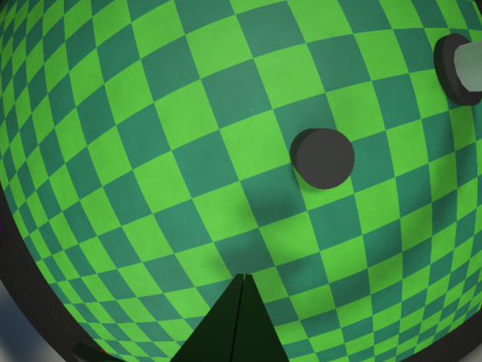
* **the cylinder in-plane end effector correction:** Right by 50 mm, up by 45 mm
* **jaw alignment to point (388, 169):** Right by 135 mm, up by 29 mm
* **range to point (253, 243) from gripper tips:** 128 mm
